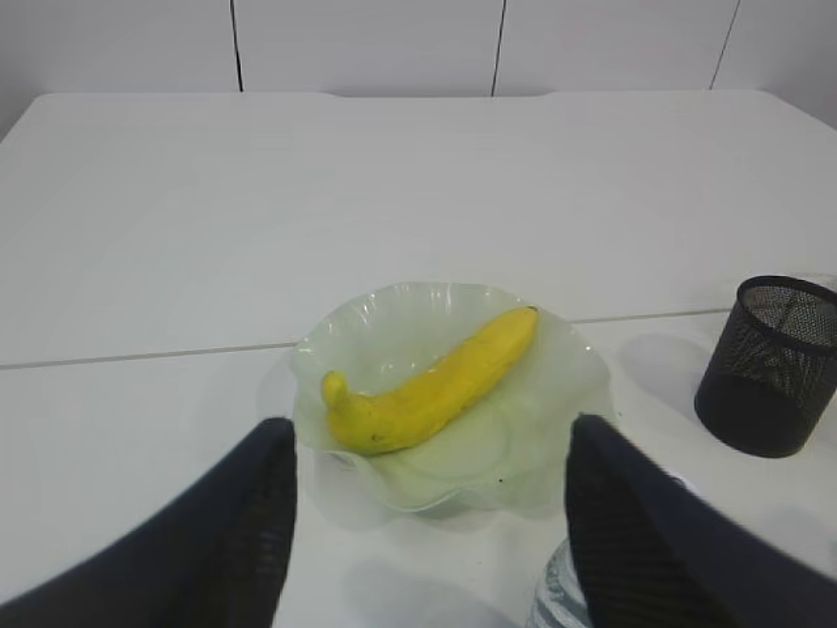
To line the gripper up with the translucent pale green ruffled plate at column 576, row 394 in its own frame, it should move 10.5 cm to the right and 15.3 cm down.
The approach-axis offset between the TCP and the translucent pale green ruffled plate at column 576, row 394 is 29.8 cm.
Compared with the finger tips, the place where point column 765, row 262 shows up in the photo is higher.
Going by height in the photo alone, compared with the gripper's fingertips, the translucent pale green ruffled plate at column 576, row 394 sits higher.
